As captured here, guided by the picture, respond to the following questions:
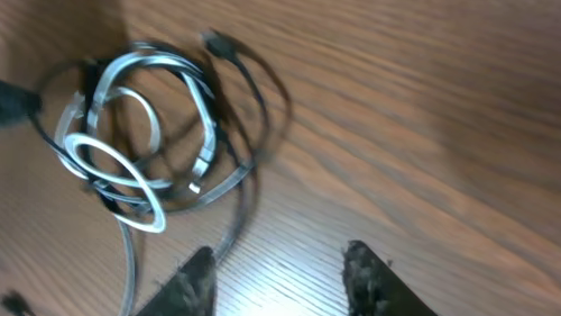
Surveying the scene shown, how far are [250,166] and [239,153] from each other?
1.3cm

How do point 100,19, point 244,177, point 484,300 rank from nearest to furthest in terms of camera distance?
point 484,300 → point 244,177 → point 100,19

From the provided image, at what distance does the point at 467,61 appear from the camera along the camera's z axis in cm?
20.8

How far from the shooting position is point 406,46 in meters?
0.220

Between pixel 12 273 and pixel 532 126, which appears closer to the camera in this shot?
pixel 532 126

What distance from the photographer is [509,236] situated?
0.192 meters

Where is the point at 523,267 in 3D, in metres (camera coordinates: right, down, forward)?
(0.125, 0.056, 0.189)

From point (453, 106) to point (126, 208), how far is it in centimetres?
24.0

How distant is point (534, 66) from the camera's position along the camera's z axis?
19.6 cm

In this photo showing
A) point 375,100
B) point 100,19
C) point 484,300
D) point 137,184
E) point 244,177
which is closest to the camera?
point 484,300

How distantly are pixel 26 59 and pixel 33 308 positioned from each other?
0.752 feet

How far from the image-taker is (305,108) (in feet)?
0.782

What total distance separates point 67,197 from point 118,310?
10.5 centimetres

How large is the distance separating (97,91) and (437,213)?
270mm

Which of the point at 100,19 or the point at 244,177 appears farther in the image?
the point at 100,19

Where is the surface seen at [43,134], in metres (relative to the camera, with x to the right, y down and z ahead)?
(-0.210, -0.021, 0.315)

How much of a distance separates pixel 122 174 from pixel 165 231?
0.197ft

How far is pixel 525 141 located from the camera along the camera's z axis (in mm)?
194

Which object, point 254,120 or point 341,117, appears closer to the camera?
point 341,117

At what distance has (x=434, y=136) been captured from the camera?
0.210 m

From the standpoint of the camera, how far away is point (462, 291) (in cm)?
19.7

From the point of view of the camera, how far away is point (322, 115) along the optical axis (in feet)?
0.768

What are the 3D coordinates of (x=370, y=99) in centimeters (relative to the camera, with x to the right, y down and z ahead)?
(5.5, -3.6, 22.4)
